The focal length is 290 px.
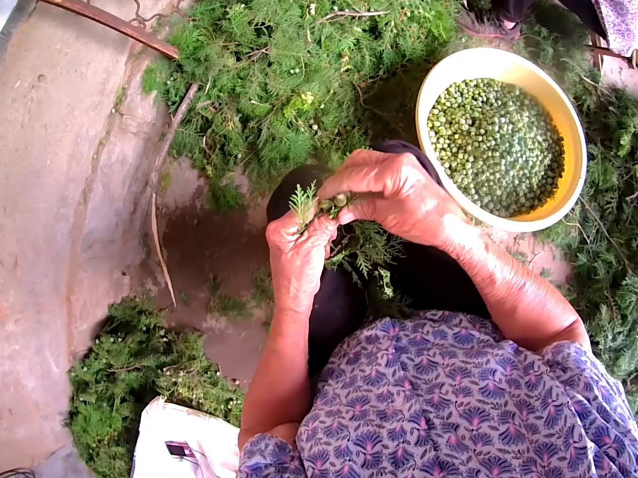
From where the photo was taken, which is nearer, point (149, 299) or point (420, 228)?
point (420, 228)

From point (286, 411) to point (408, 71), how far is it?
2.591 ft

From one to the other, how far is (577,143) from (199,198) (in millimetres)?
1098

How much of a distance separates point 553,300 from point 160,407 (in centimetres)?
96.5

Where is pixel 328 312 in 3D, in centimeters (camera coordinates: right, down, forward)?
(1.1, 9.0, 35.1)

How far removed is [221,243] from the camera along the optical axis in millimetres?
863

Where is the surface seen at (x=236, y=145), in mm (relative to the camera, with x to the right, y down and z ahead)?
(-237, -269, 780)

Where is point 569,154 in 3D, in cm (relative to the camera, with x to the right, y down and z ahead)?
(63.9, -23.3, 51.9)

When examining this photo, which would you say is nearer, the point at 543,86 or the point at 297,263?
the point at 297,263

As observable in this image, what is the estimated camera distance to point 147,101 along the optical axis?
28.29 inches

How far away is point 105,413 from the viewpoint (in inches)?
27.31

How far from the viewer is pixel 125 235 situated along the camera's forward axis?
87.8cm

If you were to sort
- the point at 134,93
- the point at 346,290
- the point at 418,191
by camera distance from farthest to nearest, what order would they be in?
1. the point at 134,93
2. the point at 346,290
3. the point at 418,191

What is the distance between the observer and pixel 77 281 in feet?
2.330

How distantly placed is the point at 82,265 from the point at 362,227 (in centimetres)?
93.1

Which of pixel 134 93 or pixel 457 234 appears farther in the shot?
pixel 134 93

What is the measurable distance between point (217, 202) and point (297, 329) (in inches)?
25.96

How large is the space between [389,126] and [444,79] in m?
0.207

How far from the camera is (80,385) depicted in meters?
0.709

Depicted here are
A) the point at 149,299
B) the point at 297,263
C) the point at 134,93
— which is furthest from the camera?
the point at 149,299

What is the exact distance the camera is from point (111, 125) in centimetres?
65.7

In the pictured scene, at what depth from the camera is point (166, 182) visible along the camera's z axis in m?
0.876

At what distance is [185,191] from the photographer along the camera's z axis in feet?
2.887
